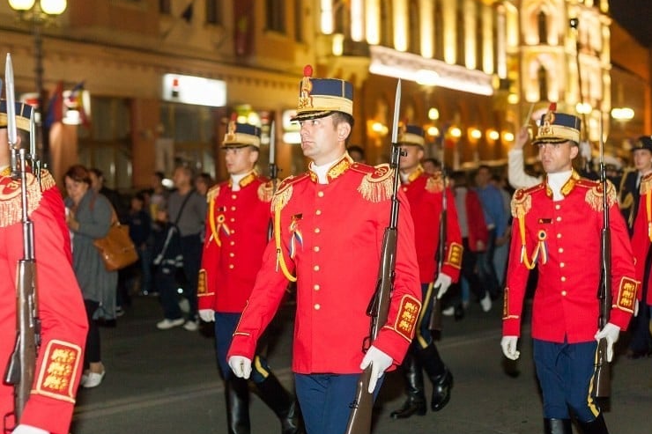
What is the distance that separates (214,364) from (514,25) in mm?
62732

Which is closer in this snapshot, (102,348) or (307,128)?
(307,128)

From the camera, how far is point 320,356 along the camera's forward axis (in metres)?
5.51

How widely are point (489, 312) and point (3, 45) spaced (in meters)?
10.8

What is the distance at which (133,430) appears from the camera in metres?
9.54

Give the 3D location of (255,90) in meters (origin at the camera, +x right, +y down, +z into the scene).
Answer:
(-1.83, -3.26, 33.10)

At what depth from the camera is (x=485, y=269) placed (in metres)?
19.3

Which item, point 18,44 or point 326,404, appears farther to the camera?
point 18,44

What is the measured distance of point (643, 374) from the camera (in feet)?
38.9

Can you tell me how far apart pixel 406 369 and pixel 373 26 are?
32.3m

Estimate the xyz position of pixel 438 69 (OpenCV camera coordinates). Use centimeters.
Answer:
(424, -556, 4861)

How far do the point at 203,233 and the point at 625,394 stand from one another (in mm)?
6731

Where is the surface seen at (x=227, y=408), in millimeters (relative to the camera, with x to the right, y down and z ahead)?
(-657, 1285, 8578)

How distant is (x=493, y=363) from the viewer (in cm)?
1285

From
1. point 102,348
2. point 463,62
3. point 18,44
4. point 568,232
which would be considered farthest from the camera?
point 463,62

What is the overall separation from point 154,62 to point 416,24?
1992 centimetres

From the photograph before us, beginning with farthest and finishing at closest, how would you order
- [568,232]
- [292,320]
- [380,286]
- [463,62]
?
[463,62] > [292,320] > [568,232] > [380,286]

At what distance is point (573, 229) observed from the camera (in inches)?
271

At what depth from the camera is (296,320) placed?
579cm

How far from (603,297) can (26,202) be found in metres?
3.56

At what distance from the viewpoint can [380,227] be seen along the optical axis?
5.58 m

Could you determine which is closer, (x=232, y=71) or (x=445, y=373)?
(x=445, y=373)

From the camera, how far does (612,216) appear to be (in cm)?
686
